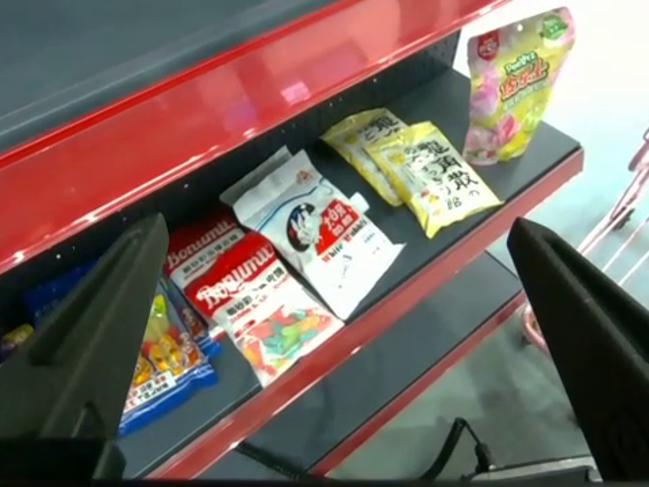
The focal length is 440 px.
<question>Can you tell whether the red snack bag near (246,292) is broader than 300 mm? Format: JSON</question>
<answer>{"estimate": false}</answer>
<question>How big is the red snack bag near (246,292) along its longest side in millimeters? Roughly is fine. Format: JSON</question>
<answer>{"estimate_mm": 166}</answer>
